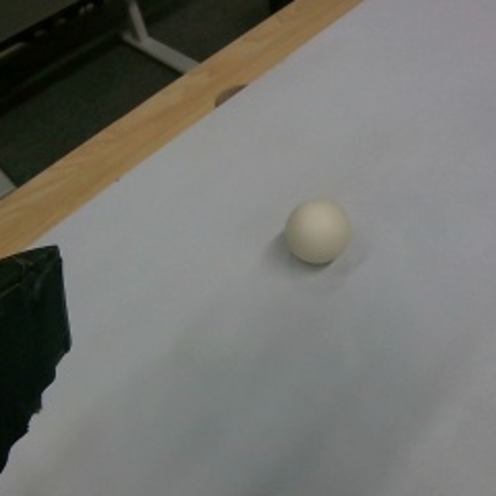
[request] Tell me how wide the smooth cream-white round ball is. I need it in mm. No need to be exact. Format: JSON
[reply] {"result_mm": 39}
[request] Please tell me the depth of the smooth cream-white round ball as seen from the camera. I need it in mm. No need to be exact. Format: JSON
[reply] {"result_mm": 266}
